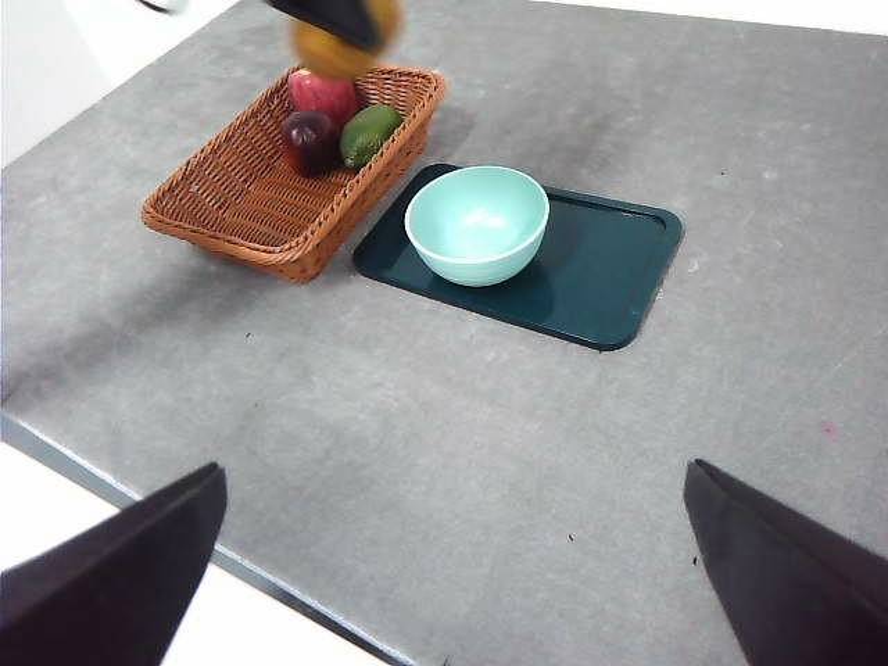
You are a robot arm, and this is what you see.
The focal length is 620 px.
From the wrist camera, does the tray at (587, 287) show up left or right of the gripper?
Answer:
right
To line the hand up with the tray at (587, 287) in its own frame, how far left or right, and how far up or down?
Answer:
111 millimeters to the right, 84 millimeters down
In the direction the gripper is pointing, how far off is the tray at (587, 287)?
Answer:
~398 millimeters
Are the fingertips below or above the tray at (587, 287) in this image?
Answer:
below
